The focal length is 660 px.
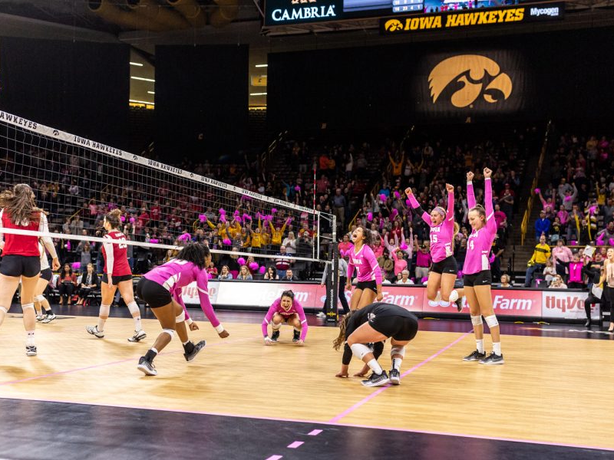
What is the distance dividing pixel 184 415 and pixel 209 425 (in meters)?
0.38

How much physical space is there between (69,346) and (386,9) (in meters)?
14.9

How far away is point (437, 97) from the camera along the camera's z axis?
24.3 metres

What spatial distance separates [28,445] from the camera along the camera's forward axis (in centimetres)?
400

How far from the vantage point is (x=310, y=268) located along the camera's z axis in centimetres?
2047

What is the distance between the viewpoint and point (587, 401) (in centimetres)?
593

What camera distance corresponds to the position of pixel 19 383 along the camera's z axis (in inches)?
240

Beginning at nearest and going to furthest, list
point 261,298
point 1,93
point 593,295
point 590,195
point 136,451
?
point 136,451 < point 593,295 < point 261,298 < point 590,195 < point 1,93

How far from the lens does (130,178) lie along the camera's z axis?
83.4 feet

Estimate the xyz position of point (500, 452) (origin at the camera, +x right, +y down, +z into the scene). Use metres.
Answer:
(1.19, 1.37, 4.06)

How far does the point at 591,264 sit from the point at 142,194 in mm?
14423

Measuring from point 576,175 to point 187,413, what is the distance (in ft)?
67.6

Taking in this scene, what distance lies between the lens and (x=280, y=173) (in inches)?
1119

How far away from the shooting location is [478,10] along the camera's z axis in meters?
19.2

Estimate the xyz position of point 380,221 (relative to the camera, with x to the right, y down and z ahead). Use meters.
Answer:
(2.46, -0.30, 22.14)

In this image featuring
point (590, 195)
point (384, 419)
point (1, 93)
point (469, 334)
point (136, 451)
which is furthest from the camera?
point (1, 93)

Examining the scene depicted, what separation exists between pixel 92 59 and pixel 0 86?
381cm

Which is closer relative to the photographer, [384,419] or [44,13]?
[384,419]

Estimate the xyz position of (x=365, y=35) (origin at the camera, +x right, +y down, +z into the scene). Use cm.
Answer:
(246, -816, 2764)

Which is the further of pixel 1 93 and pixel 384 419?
pixel 1 93

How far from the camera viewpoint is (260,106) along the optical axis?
35060 mm

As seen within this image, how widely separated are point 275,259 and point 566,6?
1197 cm
